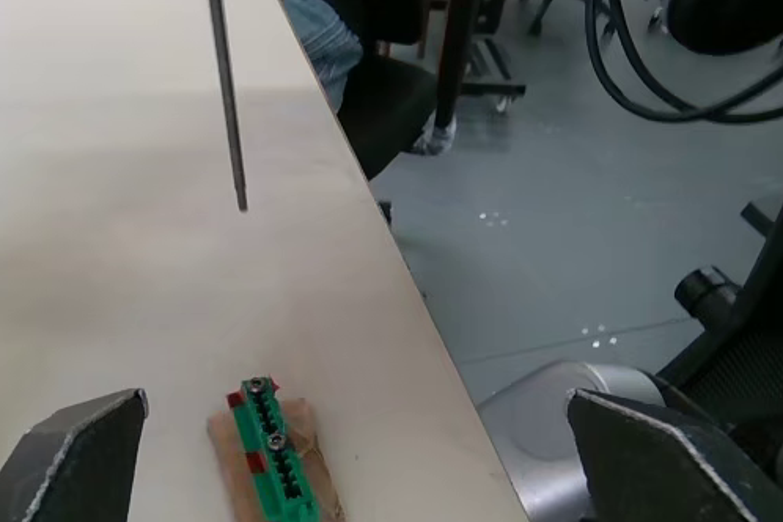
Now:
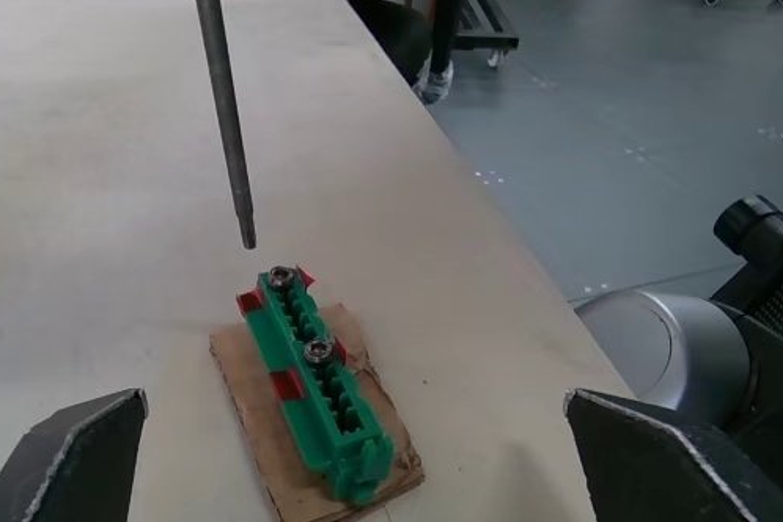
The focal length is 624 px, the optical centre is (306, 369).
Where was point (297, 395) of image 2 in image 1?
[262, 470]
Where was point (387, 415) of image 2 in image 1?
[323, 484]
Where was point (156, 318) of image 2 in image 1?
[170, 404]
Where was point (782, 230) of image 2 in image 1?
[731, 300]
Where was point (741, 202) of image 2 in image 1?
[698, 271]
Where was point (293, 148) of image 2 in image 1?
[279, 262]
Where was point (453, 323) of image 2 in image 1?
[383, 413]
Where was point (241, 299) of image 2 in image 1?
[229, 397]
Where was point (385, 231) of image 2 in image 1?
[343, 337]
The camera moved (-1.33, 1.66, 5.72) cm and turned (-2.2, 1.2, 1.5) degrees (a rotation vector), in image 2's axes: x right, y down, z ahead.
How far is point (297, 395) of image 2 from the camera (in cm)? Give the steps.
Same point in image 1: (262, 470)
Lens distortion: small
Corrected for the turn = (262, 470) rotated by (2.2, -1.2, -1.5) degrees = (251, 447)
Parallax in y = 447 − 395 = 52 px
Pixels from centre = 447 − 369 = 78 px
Depth = (focal length × move down − pixels from centre × move ahead) / parallax = (624 × 1.66 − 78 × 5.72) / 52 = (1035.84 − 446.16) / 52 = 589.68 / 52 = 11.3 cm
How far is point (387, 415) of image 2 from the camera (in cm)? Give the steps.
Same point in image 1: (323, 484)
Lens distortion: small
Corrected for the turn = (323, 484) rotated by (2.2, -1.2, -1.5) degrees = (313, 459)
Parallax in x = 313 − 387 = -74 px
Pixels from centre = 313 − 306 = 7 px
Depth = (focal length × move right − pixels from centre × move ahead) / parallax = (624 × (-1.33) − 7 × 5.72) / (-74) = (-829.92 − 40.04) / (-74) = -869.96 / (-74) = 11.8 cm
